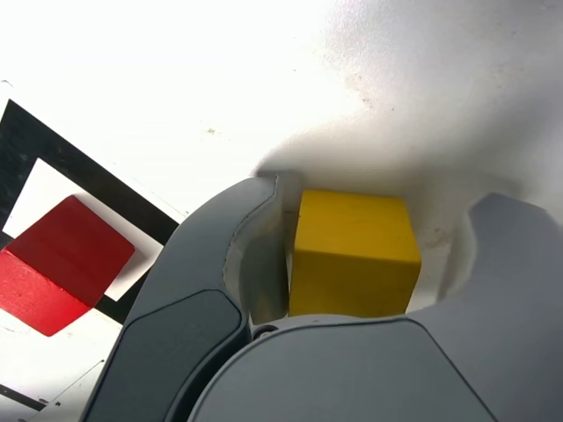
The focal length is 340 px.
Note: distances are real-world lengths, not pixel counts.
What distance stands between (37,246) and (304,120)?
0.118m

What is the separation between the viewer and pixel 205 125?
13.2 centimetres

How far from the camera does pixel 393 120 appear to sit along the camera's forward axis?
0.121 metres

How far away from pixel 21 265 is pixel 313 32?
13.7 centimetres

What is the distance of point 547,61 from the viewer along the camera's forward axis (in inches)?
4.11

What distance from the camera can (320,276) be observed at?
11.0 cm

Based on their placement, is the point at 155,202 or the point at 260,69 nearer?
the point at 260,69

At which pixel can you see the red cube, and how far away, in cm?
(62, 265), 14.2 cm

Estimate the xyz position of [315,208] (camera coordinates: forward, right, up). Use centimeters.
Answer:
(12.6, 1.3, 0.1)

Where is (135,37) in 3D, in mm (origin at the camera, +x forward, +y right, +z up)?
(117, -49, 60)

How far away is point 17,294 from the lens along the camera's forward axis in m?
0.142

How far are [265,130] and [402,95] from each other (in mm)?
50

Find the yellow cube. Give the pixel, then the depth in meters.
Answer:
[352,251], 0.106 meters

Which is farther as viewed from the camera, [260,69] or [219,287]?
[260,69]

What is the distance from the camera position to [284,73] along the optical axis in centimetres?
11.7

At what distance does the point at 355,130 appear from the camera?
0.125 m

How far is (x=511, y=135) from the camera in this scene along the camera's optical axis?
0.118m

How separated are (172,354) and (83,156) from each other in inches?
4.65

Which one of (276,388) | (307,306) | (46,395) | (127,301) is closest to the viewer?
(276,388)
